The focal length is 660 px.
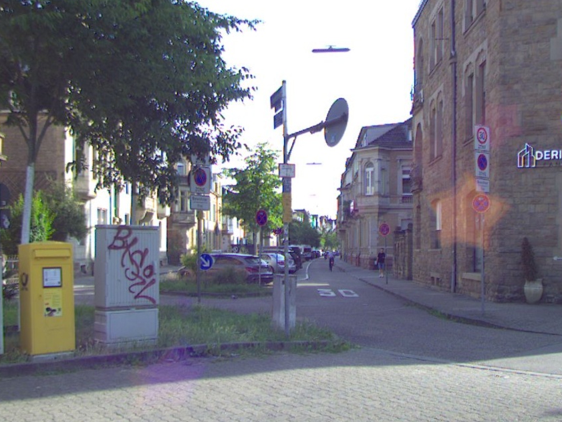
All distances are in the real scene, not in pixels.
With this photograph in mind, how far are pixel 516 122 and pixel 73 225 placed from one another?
22545mm

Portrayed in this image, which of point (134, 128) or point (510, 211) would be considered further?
point (510, 211)

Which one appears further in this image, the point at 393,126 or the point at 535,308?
the point at 393,126

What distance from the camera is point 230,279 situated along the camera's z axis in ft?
80.8

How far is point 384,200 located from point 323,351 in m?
45.0

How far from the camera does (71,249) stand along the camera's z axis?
24.7ft

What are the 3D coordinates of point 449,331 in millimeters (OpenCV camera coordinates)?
(3195, 2212, 12594)

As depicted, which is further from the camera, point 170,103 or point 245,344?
point 170,103

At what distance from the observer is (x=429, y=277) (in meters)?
28.1

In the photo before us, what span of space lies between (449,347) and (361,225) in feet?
177

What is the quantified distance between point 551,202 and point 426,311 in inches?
183

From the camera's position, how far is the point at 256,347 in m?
8.59

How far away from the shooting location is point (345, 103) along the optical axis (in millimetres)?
8128

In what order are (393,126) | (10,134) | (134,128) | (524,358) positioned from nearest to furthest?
(524,358) → (134,128) → (10,134) → (393,126)

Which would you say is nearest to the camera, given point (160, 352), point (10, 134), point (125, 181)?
point (160, 352)

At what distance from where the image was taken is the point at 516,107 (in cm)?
1903

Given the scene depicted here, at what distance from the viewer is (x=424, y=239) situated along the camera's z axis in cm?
2938

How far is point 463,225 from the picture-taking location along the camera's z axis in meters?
23.2

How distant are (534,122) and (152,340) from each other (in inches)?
563

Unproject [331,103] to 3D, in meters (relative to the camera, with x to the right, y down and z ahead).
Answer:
(0.63, -1.28, 8.35)

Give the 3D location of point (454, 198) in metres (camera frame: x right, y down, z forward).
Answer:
(6.22, -0.42, 24.04)

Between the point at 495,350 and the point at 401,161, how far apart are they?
146ft

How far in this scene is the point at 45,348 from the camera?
7.24 meters
